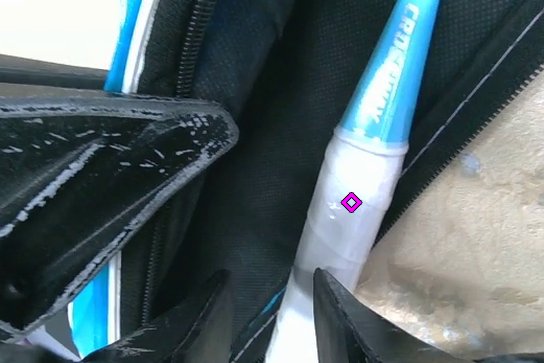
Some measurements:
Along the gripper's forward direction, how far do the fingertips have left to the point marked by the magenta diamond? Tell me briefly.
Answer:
About 1.2 centimetres, forward only.
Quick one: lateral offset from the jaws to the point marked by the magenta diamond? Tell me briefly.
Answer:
2.6 centimetres right, more or less.
